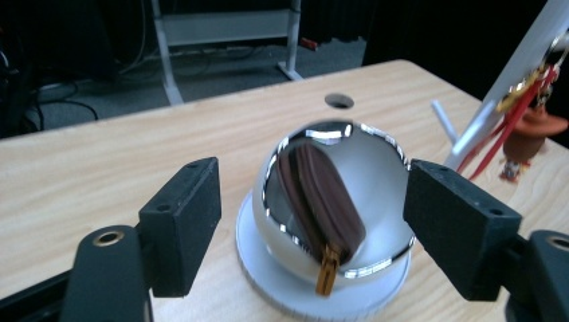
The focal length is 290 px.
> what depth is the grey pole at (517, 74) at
roughly 222 mm
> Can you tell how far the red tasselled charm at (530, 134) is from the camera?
roughly 231 mm
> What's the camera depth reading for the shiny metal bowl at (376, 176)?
roughly 267 mm
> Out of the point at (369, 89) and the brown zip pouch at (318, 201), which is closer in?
the brown zip pouch at (318, 201)
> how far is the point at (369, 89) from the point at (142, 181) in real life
roughly 403 mm
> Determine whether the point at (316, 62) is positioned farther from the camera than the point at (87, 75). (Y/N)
Y
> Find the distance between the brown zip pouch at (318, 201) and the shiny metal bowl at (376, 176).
roughly 105 mm
